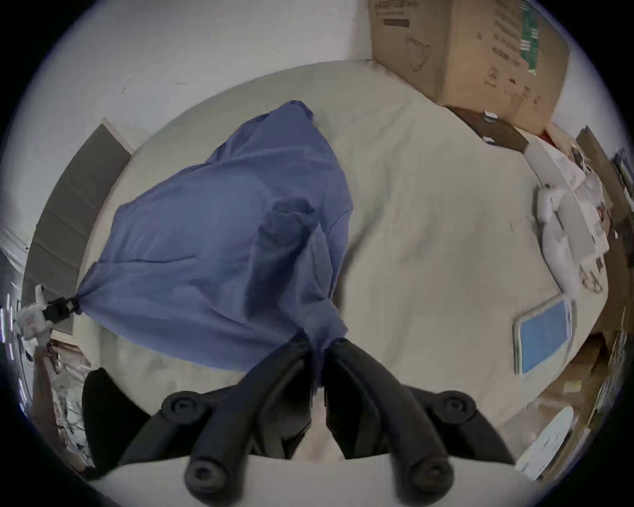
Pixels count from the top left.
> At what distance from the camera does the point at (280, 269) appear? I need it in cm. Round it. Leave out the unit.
19
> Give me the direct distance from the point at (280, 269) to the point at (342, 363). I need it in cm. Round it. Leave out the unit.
14
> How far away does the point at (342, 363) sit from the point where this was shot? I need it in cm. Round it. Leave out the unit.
7
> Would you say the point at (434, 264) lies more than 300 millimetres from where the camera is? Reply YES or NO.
NO
